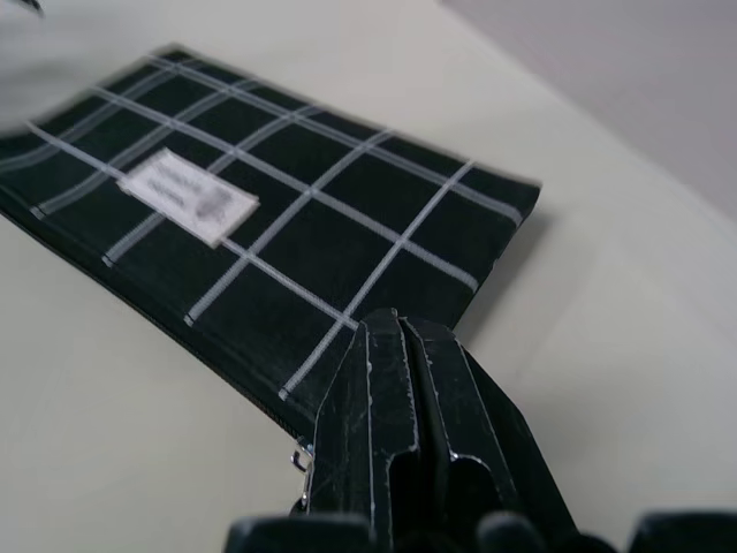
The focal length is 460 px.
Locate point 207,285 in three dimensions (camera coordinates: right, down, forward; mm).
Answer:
(-51, 3, 149)

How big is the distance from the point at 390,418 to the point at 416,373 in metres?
0.01

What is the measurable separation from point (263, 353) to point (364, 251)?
4.9 cm

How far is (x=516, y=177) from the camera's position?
0.18 meters

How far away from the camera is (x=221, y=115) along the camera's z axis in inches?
8.14

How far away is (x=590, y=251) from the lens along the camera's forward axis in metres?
0.18

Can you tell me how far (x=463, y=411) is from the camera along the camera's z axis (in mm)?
62

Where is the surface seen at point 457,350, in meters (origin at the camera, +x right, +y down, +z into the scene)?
(0.016, 0.012, 0.075)

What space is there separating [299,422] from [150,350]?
7.4cm

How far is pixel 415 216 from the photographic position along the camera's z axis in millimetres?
167

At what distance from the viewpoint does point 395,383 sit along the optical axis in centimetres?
6.7

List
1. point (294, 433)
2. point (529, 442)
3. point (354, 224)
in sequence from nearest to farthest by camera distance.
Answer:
point (529, 442)
point (294, 433)
point (354, 224)

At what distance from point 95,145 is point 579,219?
211 mm

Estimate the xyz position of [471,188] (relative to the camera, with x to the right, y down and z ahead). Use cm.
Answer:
(4.2, -3.4, 17.4)

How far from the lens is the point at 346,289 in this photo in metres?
0.15

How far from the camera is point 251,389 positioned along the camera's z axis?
13.0 cm

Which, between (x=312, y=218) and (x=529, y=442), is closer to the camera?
(x=529, y=442)

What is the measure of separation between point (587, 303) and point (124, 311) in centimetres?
17.3

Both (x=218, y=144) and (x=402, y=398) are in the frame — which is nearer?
(x=402, y=398)

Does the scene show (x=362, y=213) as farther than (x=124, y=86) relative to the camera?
No

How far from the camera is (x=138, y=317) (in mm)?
171

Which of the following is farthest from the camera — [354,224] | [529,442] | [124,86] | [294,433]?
[124,86]

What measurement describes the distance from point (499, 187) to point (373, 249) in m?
0.06
